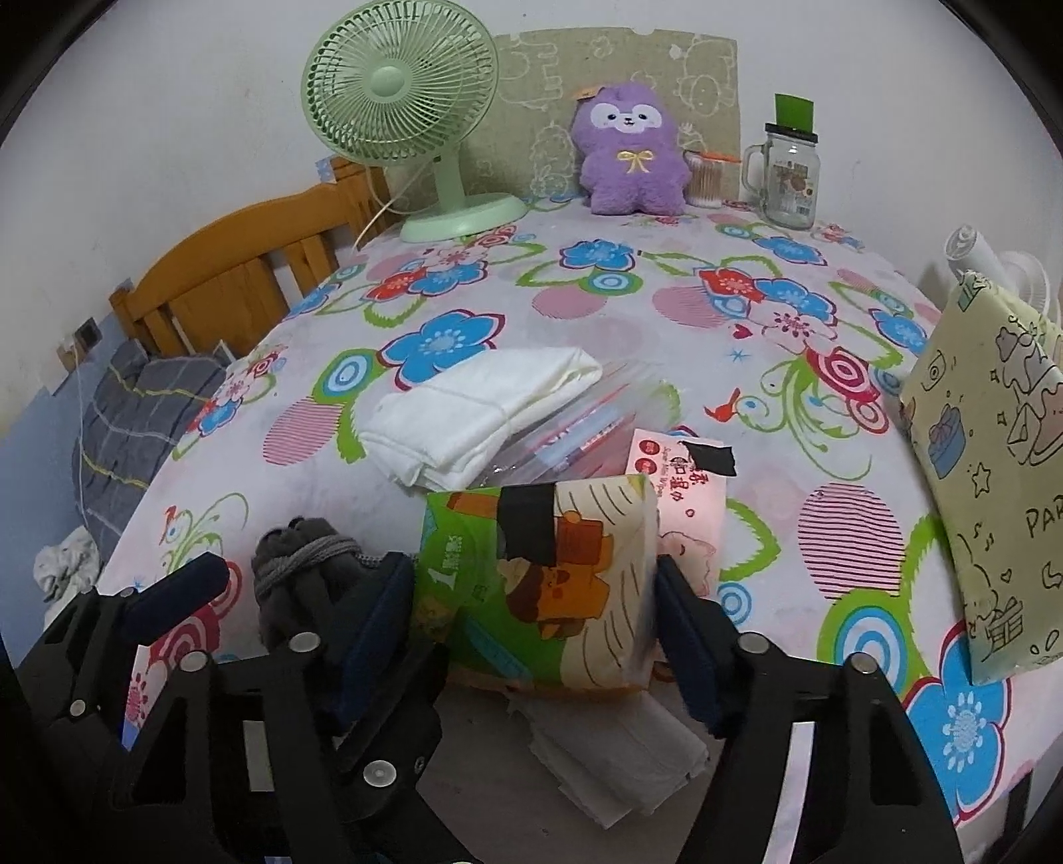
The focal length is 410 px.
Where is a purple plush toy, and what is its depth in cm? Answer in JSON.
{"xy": [622, 130], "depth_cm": 36.9}
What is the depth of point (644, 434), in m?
0.17
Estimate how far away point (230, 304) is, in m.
0.67
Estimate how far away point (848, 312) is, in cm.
23.8
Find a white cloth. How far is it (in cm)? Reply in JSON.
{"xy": [433, 436], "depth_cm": 13.9}
